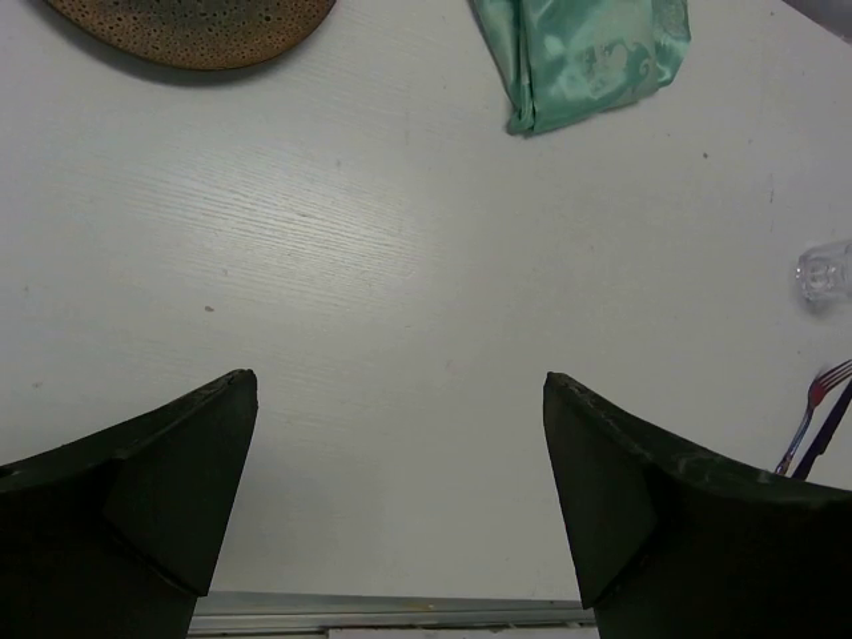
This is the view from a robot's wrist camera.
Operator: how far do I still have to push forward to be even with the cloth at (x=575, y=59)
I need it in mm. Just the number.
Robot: 393
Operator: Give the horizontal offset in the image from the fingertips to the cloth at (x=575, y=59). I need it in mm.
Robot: 144 to the right
